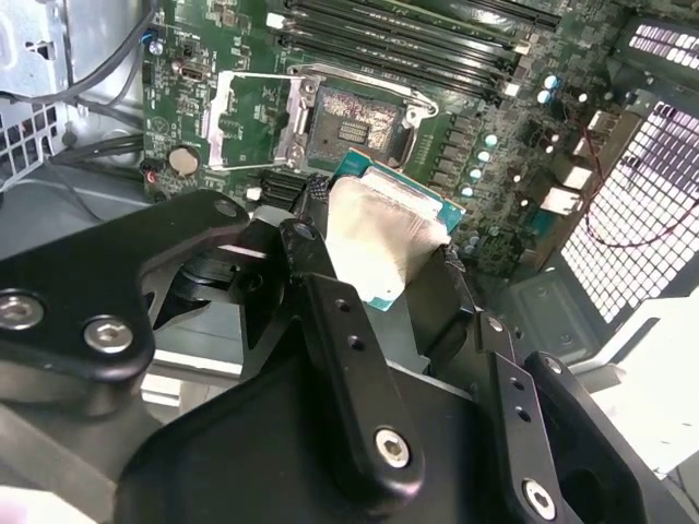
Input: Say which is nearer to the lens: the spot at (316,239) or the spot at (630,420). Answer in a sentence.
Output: That's the spot at (316,239).
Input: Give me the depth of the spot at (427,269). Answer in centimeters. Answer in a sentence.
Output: Its depth is about 15.1 centimetres.
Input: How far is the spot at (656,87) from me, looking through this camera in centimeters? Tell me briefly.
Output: About 24.8 centimetres from the camera.
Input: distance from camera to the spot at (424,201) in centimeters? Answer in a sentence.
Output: It's roughly 14.1 centimetres from the lens.
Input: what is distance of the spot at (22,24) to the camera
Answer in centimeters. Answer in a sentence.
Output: It's about 19.2 centimetres away.
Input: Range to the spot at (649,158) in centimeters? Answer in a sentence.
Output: The depth is 24.6 centimetres.
